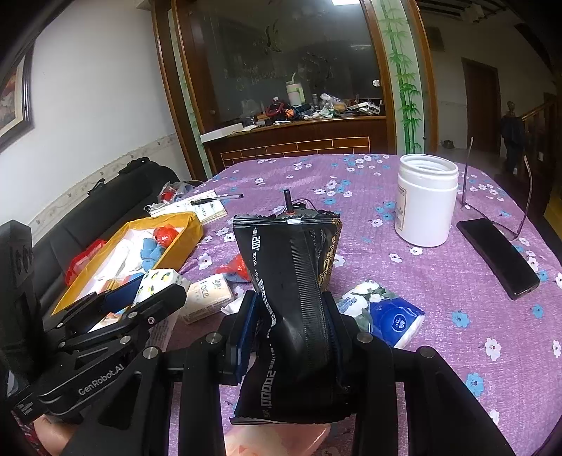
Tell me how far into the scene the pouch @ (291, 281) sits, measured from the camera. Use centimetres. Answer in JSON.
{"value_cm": 10}
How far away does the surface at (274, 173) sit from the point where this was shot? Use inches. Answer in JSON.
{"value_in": 23}
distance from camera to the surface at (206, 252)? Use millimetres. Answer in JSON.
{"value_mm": 319}
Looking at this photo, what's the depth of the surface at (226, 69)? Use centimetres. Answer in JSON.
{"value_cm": 113}
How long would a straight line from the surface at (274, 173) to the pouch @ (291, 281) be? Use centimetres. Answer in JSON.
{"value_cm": 52}
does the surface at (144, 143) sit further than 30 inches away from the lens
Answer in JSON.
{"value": true}
